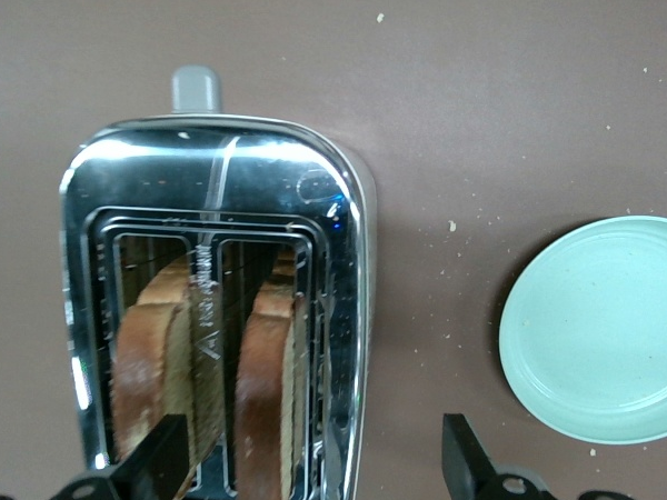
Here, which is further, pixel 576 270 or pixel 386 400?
pixel 386 400

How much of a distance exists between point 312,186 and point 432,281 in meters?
0.217

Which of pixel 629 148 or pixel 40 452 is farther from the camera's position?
pixel 40 452

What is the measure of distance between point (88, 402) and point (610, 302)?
15.30 inches

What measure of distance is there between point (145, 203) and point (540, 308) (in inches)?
12.46

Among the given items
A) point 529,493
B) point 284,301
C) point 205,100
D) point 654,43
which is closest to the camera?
point 529,493

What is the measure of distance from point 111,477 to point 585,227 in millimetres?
342

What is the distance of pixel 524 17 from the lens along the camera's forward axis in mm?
332

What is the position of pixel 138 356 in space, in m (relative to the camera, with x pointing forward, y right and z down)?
(0.171, -0.077, 0.042)

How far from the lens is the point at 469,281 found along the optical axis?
0.374 metres

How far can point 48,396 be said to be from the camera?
44.7 cm

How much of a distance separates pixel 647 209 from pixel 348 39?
28.2 cm

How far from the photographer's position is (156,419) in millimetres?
171

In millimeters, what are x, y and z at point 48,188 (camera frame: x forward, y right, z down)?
(403, -264, -57)

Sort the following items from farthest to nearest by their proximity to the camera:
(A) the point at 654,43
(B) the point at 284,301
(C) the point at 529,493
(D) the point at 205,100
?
(A) the point at 654,43 → (D) the point at 205,100 → (B) the point at 284,301 → (C) the point at 529,493

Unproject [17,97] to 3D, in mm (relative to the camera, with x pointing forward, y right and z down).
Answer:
(390, -281, -136)

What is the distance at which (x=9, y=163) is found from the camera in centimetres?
40.3

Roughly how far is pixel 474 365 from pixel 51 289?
1.349ft

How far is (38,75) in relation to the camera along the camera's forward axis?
0.384 meters

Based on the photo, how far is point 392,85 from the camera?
0.352 m

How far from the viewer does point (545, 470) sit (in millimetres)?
399

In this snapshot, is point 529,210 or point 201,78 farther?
point 529,210

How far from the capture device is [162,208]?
20.0 centimetres
